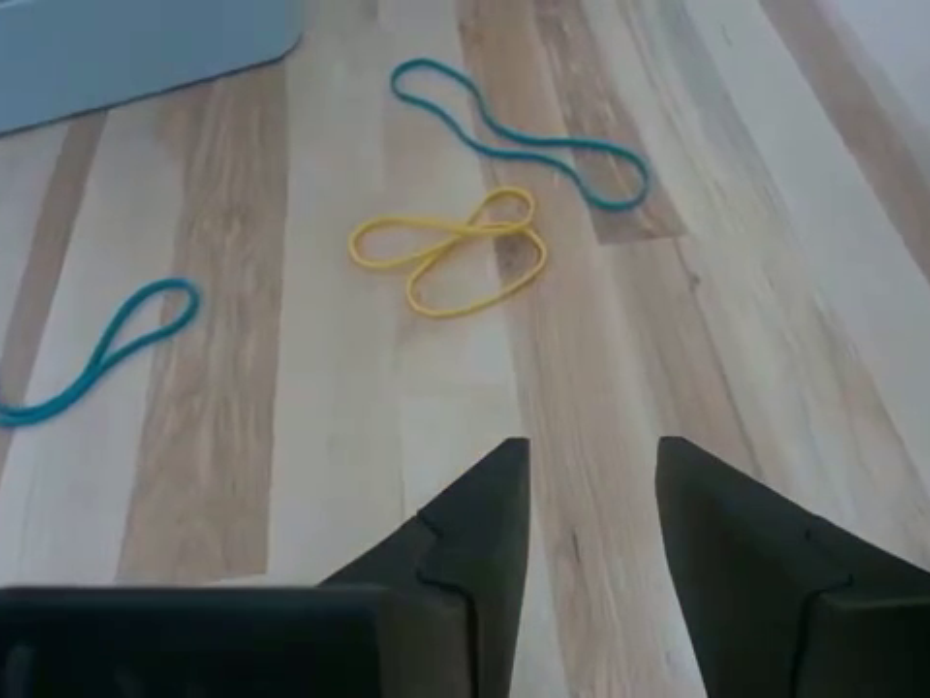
(1) How far is the pale grey bin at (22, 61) laterally from where the fingertips are, in centimetres? A rough figure will do. Use a full sentence.
Solution: I need to move sideways to line up with the pale grey bin, and the move is 24 cm to the left.
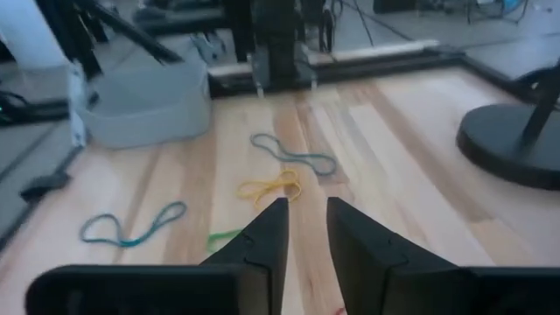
(2) How far is the pale grey bin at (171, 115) laterally from where the fingertips are, in centimetres? A rough figure will do. Use a full sentence.
Solution: I need to move sideways to line up with the pale grey bin, and the move is 17 cm to the left.
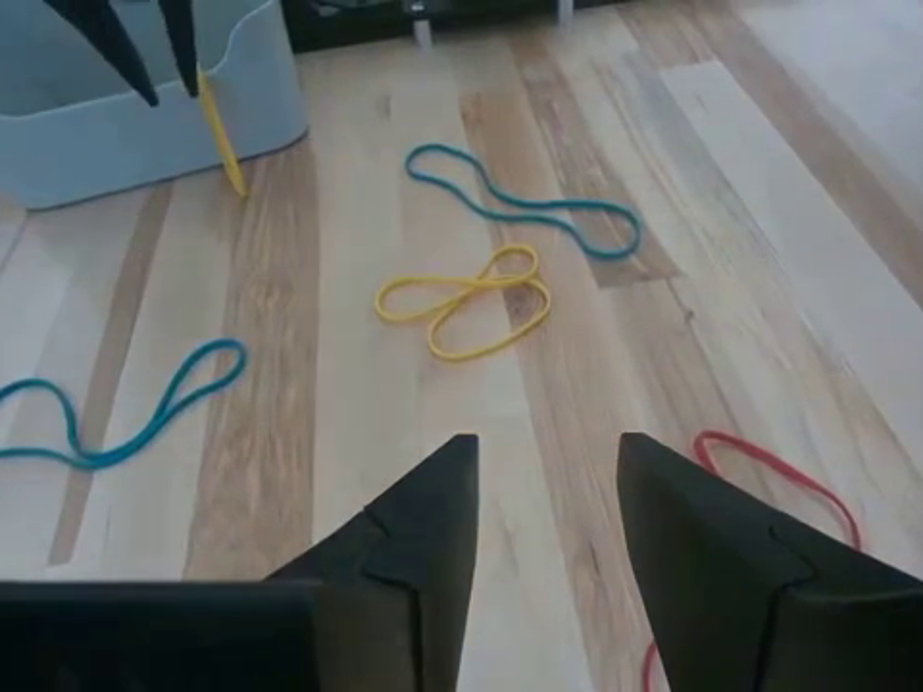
(3) How far is the pale grey bin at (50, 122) laterally from where the fingertips are, in centimetres? A rough figure will do. Use a full sentence.
Solution: I need to move sideways to line up with the pale grey bin, and the move is 24 cm to the left.
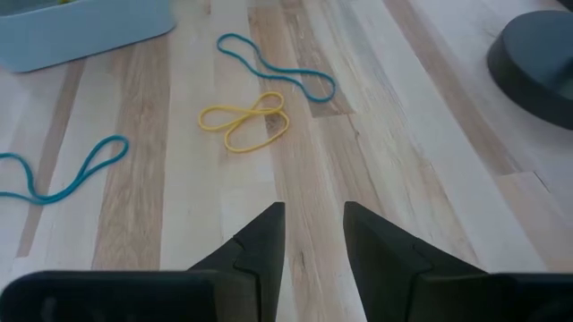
(4) How far is the pale grey bin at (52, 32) laterally from where the fingertips are, in centimetres? A rough figure will do. Use a full sentence.
Solution: I need to move sideways to line up with the pale grey bin, and the move is 23 cm to the left.
